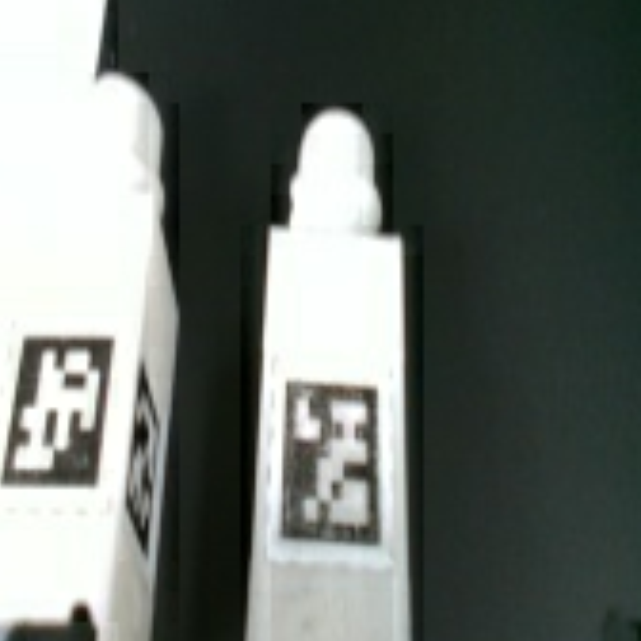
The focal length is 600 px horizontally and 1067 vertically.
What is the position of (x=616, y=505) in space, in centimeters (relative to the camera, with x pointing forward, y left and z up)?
(15.1, -7.3, -2.6)

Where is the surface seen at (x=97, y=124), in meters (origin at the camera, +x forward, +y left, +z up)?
(0.151, 0.056, 0.028)

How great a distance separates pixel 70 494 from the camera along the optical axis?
0.385 feet

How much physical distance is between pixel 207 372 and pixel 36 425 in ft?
0.15

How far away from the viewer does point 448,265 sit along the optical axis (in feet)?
0.56

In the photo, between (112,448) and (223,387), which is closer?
(112,448)

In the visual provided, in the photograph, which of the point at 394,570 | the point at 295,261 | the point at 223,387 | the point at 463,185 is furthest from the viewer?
the point at 463,185

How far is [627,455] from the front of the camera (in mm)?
155

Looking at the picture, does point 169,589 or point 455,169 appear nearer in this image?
point 169,589

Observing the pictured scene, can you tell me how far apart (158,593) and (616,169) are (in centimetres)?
14.7

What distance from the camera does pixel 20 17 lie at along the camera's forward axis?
7.67 inches

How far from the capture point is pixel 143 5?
0.650 ft

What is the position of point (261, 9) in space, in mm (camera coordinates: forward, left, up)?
(199, 19, 57)

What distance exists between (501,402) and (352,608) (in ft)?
0.22

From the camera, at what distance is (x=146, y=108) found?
0.16 meters

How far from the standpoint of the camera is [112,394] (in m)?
0.12

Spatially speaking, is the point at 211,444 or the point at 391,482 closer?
the point at 391,482

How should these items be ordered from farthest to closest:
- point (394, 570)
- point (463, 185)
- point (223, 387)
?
point (463, 185), point (223, 387), point (394, 570)

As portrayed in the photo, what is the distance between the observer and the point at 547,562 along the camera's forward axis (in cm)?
14.7

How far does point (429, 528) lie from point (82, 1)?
145mm

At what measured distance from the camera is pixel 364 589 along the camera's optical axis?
11.2 centimetres
